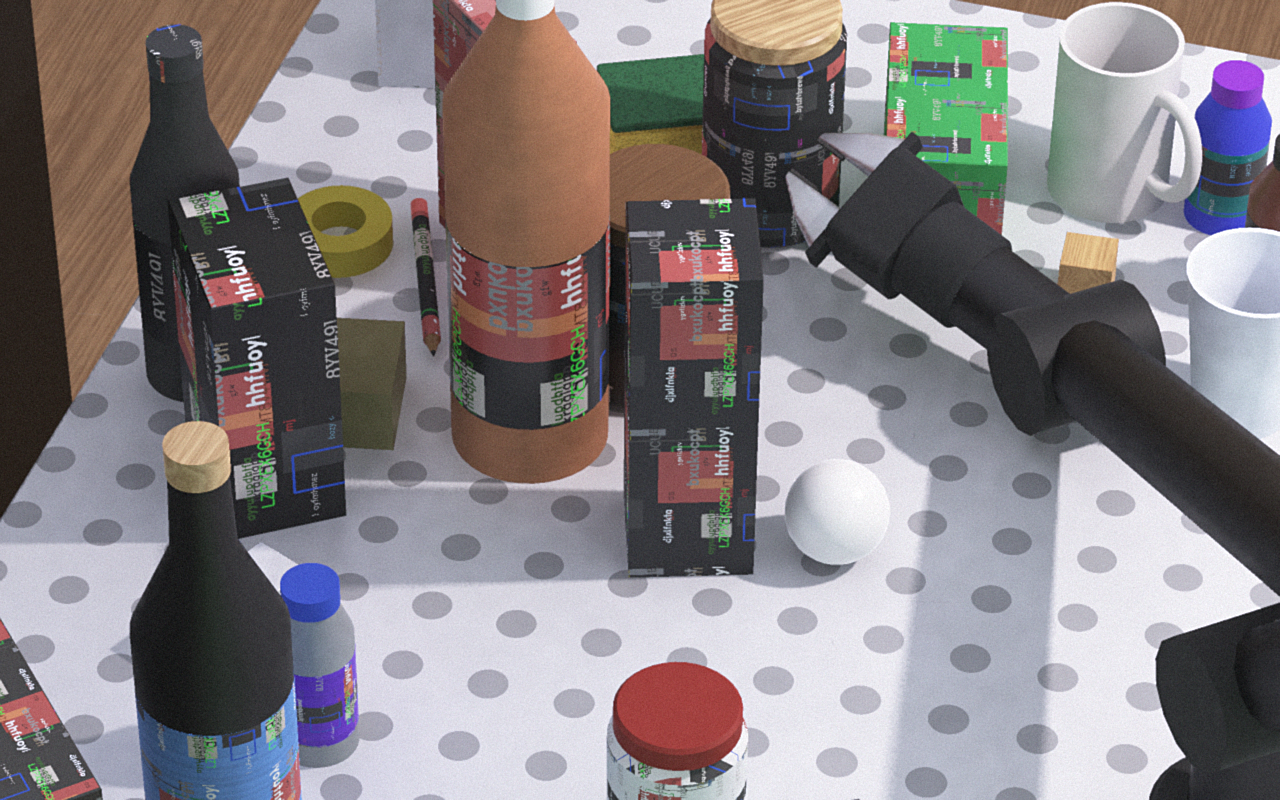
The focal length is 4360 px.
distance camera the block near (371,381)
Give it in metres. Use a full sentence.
In camera coordinates, the block near (371,381) has a depth of 2.41m.

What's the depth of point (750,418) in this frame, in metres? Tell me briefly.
Looking through the camera, point (750,418) is about 2.28m away.

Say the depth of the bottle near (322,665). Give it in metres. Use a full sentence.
Judging by eye, the bottle near (322,665) is 2.20m from the camera.

